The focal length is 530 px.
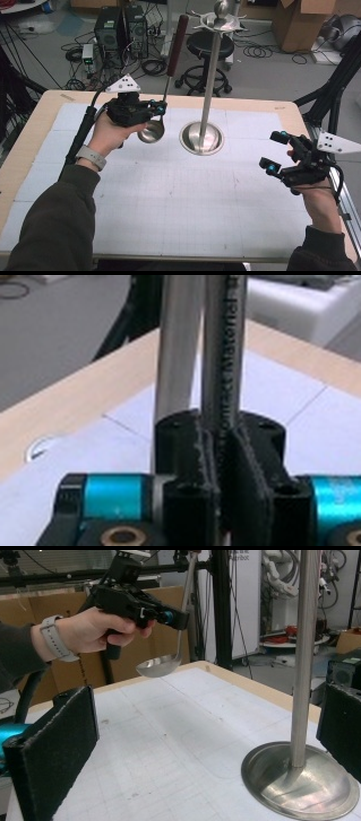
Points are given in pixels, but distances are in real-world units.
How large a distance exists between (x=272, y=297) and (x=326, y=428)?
4.611ft

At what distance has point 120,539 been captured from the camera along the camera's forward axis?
71mm

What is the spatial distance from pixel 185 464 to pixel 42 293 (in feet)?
7.153

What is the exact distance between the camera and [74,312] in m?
2.033

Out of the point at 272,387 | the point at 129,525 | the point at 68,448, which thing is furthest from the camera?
the point at 272,387

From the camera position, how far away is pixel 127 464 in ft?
1.389

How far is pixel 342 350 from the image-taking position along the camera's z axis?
6.533ft

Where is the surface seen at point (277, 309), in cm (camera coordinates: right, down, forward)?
(33.2, -34.4, 183.8)

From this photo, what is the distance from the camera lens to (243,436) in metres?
0.099

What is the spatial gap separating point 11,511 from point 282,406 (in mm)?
269

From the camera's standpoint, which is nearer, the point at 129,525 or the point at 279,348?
the point at 129,525

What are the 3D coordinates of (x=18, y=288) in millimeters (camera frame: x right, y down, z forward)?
(-667, -501, 2159)

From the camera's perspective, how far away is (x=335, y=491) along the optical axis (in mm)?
83

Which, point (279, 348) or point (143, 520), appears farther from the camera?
point (279, 348)

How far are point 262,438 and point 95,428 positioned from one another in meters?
0.370

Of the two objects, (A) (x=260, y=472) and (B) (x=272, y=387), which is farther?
(B) (x=272, y=387)

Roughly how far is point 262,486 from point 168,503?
0.050 feet

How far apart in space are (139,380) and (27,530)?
0.225m

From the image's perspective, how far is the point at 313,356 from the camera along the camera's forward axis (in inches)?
24.32

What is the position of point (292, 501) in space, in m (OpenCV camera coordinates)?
(0.017, 0.014, 0.078)

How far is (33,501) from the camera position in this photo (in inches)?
15.03

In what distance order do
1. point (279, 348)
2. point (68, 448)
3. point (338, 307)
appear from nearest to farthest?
1. point (68, 448)
2. point (279, 348)
3. point (338, 307)

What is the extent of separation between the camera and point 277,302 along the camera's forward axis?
1826 millimetres
